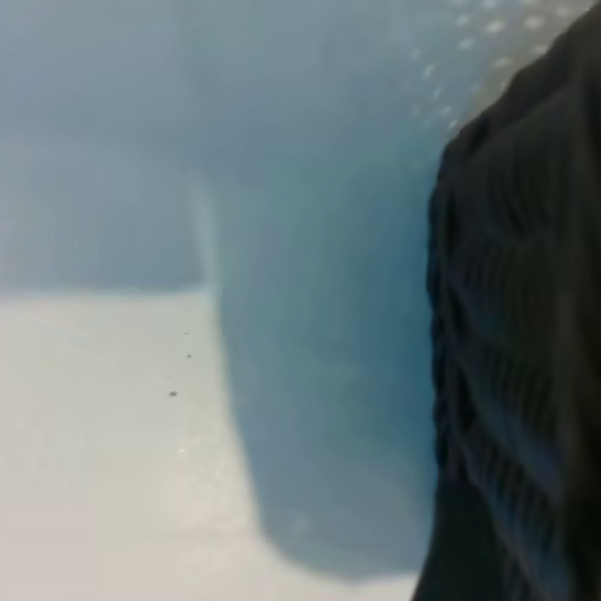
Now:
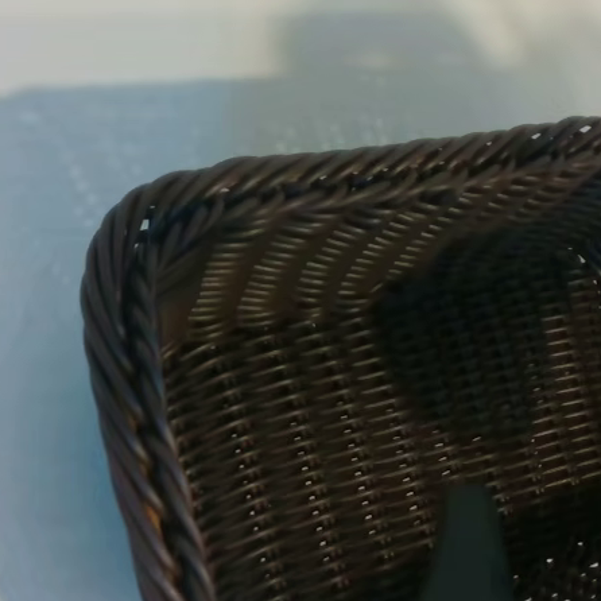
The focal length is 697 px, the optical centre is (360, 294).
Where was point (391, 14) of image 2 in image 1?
out of view
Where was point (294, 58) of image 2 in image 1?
out of view
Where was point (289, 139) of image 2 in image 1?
out of view
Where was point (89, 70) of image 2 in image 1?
out of view
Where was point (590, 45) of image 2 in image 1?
out of view
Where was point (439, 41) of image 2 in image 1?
out of view
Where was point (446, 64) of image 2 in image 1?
out of view
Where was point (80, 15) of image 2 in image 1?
out of view
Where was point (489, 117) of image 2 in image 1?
out of view
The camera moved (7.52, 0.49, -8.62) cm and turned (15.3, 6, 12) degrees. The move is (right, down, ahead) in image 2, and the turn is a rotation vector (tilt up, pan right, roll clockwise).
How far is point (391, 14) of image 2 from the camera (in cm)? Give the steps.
In image 1: out of view, so can't triangulate
Depth by eye ≈ 24.7 cm
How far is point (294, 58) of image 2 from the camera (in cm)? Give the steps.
In image 1: out of view, so can't triangulate
Depth by eye ≈ 23.1 cm
